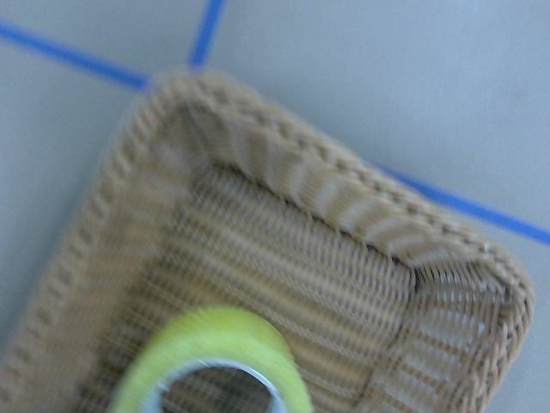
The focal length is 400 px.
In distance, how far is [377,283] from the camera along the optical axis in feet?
0.917

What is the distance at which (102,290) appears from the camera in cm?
23.4

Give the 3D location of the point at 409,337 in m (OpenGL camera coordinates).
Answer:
(0.093, -0.090, -0.277)

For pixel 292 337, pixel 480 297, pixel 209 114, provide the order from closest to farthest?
pixel 209 114 → pixel 480 297 → pixel 292 337

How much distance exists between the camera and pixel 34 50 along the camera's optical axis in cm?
25.8

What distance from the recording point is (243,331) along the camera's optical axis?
23.4cm

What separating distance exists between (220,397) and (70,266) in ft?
0.459

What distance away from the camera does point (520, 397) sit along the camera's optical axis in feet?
1.010

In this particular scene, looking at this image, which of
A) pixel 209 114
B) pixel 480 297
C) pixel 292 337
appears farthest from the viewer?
pixel 292 337

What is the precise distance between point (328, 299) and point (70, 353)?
165 millimetres

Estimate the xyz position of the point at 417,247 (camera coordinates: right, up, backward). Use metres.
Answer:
(0.088, -0.024, -0.247)

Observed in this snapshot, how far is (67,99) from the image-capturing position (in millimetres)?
262

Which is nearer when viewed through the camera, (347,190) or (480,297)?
(347,190)

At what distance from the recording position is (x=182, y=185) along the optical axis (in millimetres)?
257

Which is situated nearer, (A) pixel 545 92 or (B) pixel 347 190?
(B) pixel 347 190

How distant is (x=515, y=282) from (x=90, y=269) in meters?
0.234

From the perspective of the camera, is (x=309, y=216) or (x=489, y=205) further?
(x=489, y=205)

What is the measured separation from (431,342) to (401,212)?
10.2cm

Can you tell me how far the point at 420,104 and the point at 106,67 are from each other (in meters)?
0.217

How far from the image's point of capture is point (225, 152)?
24.4cm

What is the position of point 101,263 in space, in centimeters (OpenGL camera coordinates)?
(-9.6, -3.1, -22.2)

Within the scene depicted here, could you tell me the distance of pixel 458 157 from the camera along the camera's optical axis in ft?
0.954

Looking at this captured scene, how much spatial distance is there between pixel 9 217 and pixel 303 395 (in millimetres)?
220
